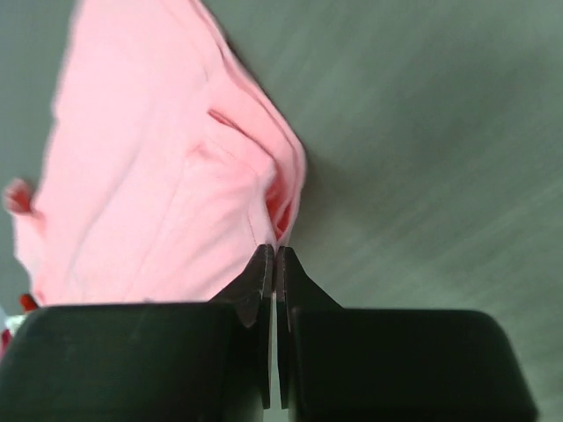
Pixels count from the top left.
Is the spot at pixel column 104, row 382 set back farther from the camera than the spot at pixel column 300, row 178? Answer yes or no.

No

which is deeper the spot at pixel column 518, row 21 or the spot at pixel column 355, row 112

The spot at pixel column 355, row 112

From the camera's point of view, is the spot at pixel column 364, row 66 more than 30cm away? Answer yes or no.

No

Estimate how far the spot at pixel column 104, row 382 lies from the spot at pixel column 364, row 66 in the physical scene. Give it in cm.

~17.0cm

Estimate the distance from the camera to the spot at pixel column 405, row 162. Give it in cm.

~16.9cm

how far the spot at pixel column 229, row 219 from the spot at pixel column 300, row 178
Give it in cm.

~5.9cm

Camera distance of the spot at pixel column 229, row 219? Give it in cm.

~22.7cm

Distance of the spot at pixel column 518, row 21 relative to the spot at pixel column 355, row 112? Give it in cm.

~7.3cm

